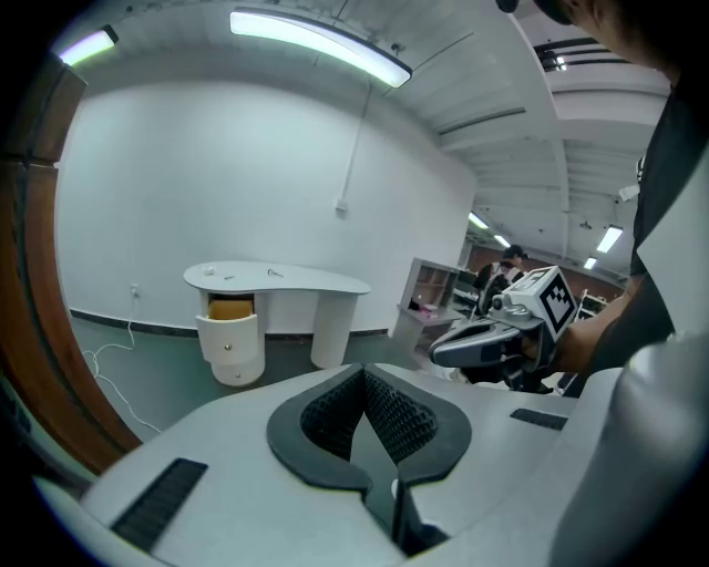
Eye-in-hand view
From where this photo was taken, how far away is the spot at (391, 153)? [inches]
56.1 inches

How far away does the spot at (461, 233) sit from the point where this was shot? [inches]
87.8 inches

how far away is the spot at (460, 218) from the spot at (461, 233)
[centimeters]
22.0 centimeters

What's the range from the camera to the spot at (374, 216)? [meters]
1.573 meters

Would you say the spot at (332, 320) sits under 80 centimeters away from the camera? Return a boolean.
false

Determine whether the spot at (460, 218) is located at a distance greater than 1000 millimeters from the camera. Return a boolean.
true

